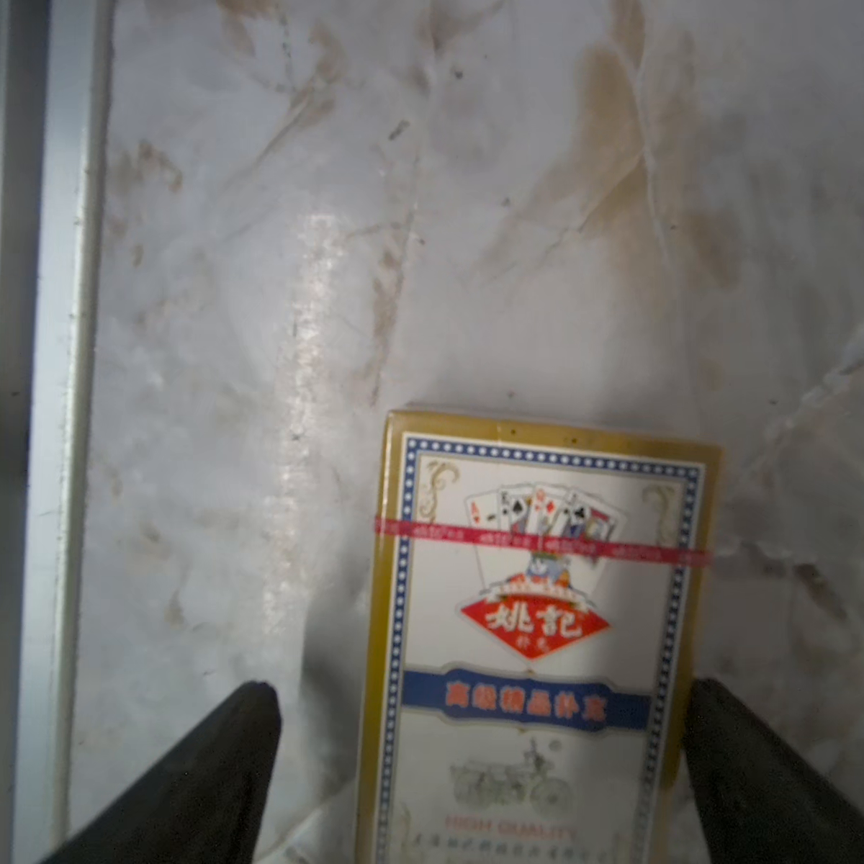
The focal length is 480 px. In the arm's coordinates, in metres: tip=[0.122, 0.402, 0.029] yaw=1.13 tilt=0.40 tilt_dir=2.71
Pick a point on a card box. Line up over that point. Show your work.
Card box: pixel (538, 597)
Where the gripper would land: (485, 704)
Offset right in the picture ≈ 0.009 m
Offset up in the picture ≈ 0.023 m
Picture right, in the arm's axes = (cos(yaw), sin(yaw)) = (cos(1.13), sin(1.13)) = (0.427, 0.904)
Picture up, in the arm's axes = (-sin(yaw), cos(yaw)) = (-0.904, 0.427)
Move = offset right · picture right + offset up · picture up = 0.009 · (0.427, 0.904) + 0.023 · (-0.904, 0.427) = (-0.017, 0.018) m
Target = tip + move = (0.122, 0.402) + (-0.017, 0.018) = (0.105, 0.420) m
Distance to move = √((-0.017)² + 0.018²) = 0.025 m
Lined up to begin with (within 0.02 m)? 0.025 ≥ 0.02, so no
